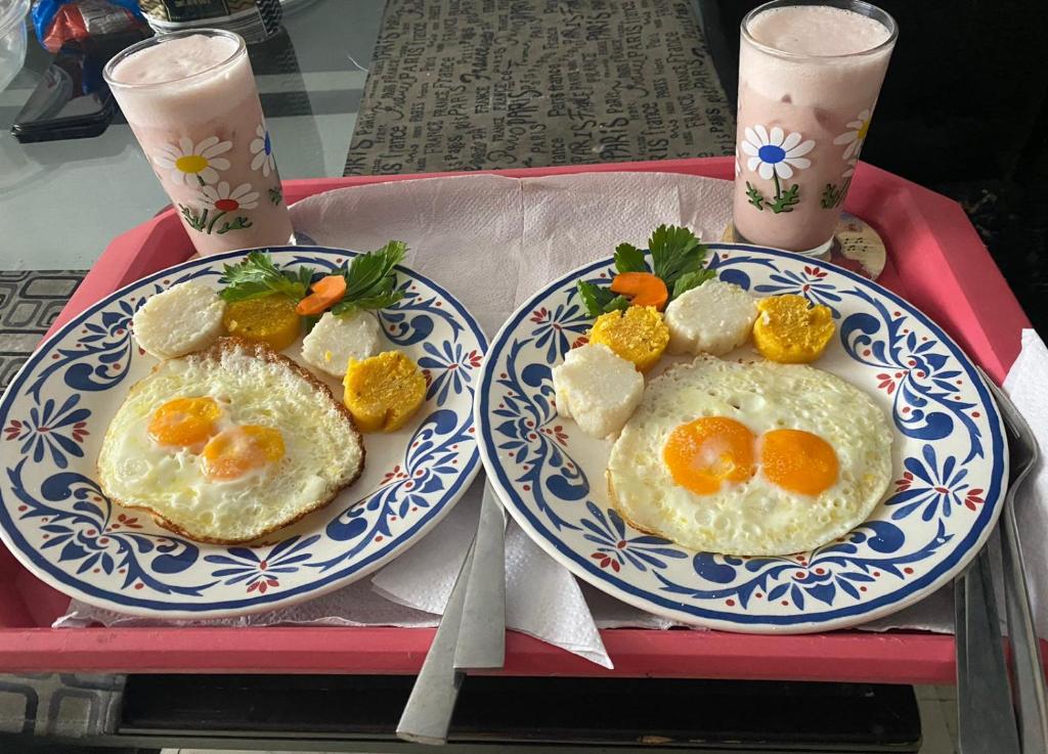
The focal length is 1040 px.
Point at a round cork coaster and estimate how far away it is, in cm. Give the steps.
Position in the image: (844, 247)
Edges: (726, 229), (886, 253)
Apparent size = √((886 - 726)² + (253 - 229)²) = 162 px
Real size ≈ 10.0 cm
Depth = focal length × real size / apparent size = 1040 × 10.0 / 162 = 64.2 cm
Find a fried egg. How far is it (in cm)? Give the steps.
Position in the image: (751, 456)
Edges: (609, 462), (889, 452)
Apparent size = √((889 - 609)² + (462 - 452)²) = 280 px
Real size ≈ 13.5 cm
Depth = focal length × real size / apparent size = 1040 × 13.5 / 280 = 50.1 cm
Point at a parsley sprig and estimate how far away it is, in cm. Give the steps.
Position in the image: (299, 280)
Edges: (219, 280), (395, 278)
Apparent size = √((395 - 219)² + (280 - 278)²) = 176 px
Real size ≈ 10.0 cm
Depth = focal length × real size / apparent size = 1040 × 10.0 / 176 = 59.1 cm
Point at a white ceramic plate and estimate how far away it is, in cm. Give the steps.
Position in the image: (756, 587)
Edges: (484, 449), (1004, 475)
Apparent size = √((1004 - 484)² + (475 - 449)²) = 521 px
Real size ≈ 24.4 cm
Depth = focal length × real size / apparent size = 1040 × 24.4 / 521 = 48.7 cm
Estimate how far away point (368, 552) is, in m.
0.469
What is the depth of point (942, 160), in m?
0.847
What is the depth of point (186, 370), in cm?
56.1
